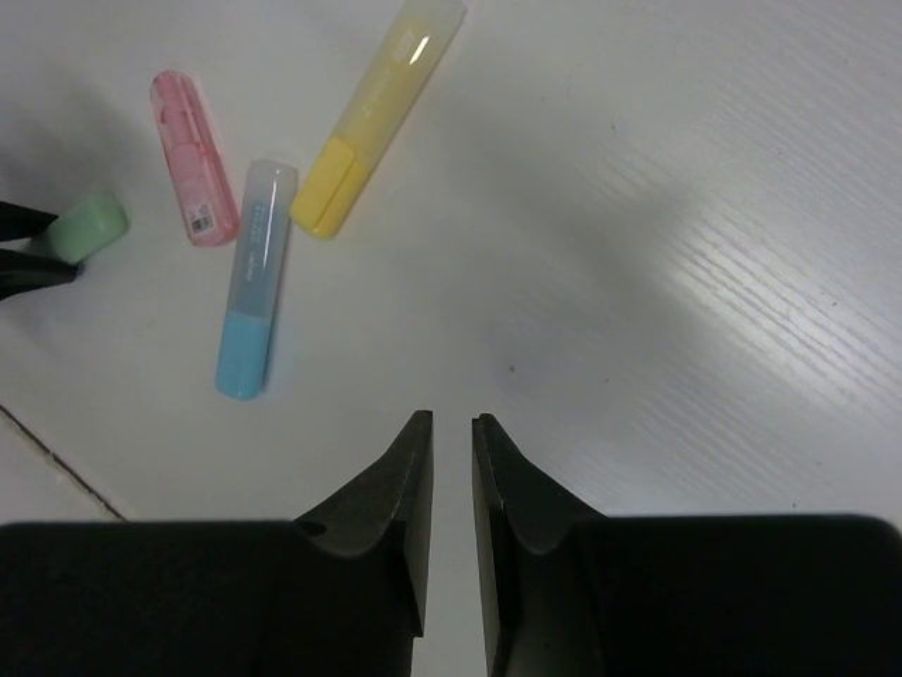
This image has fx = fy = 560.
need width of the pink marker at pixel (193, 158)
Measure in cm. Maybe 2.5 cm.
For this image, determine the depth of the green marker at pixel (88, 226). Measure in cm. Roughly 29.3 cm.
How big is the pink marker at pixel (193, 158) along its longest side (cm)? Around 8.6 cm long.
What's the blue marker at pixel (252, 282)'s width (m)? roughly 0.025 m
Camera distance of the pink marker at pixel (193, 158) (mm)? Maybe 266 mm.
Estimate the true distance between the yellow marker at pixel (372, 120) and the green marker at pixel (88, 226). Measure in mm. Straight line: 176 mm.
